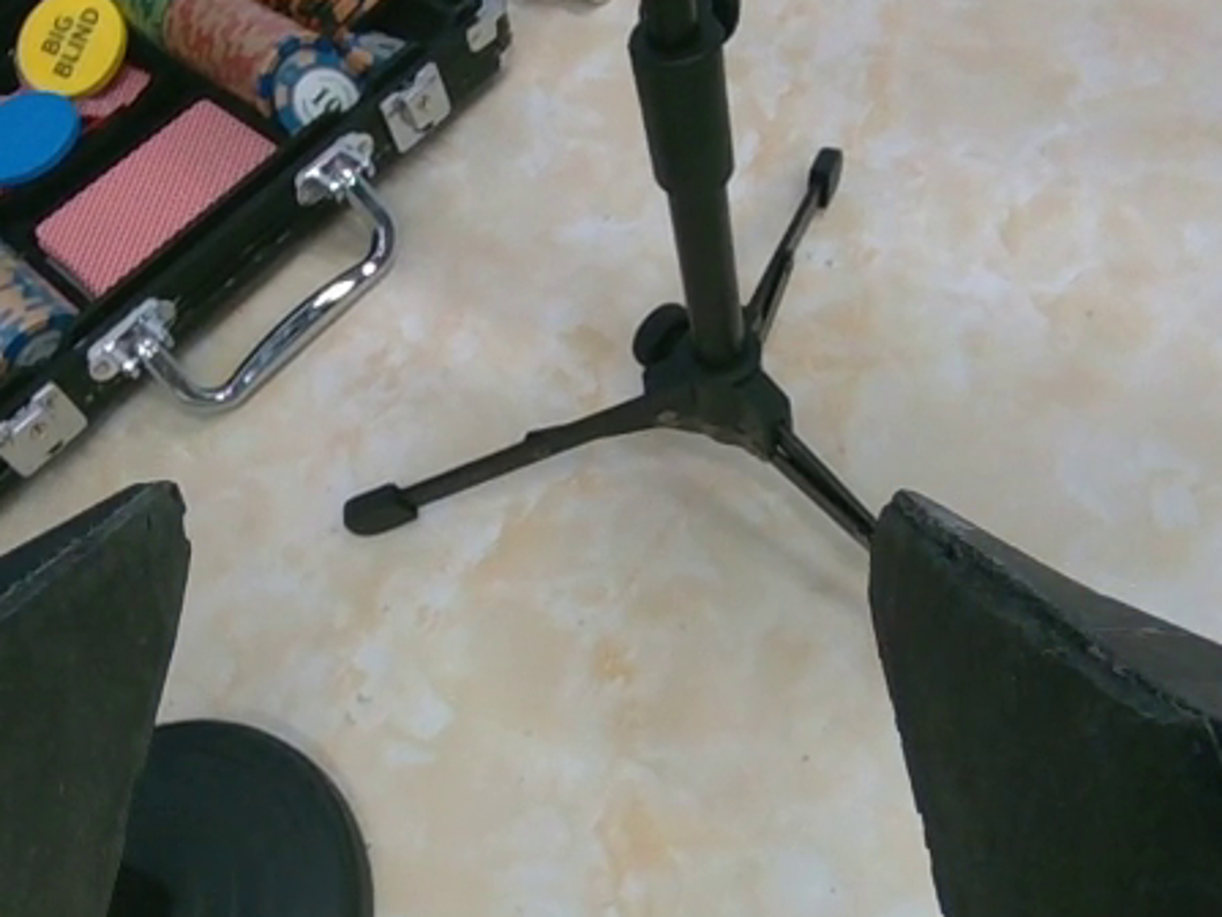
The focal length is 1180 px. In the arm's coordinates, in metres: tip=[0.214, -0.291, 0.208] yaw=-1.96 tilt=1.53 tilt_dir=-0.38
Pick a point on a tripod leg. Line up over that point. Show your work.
Tripod leg: pixel (388, 506)
Going straight down, the gripper lands at: (676, 903)
Gap right in the image ≈ -0.079 m
Gap up in the image ≈ 0.118 m
Image right, in the arm's axes = (cos(yaw), sin(yaw)) = (cos(-1.96), sin(-1.96)) = (-0.379, -0.925)
Image up, in the arm's axes = (-sin(yaw), cos(yaw)) = (0.925, -0.379)
Move = gap right × image right + gap up × image up = -0.079 × (-0.379, -0.925) + 0.118 × (0.925, -0.379) = (0.139, 0.028) m
New position = tip + move = (0.214, -0.291) + (0.139, 0.028) = (0.353, -0.263) m
Distance to move = √(0.139² + 0.028²) = 0.142 m
Lined up already (within 0.02 m)? 0.142 ≥ 0.02, so no
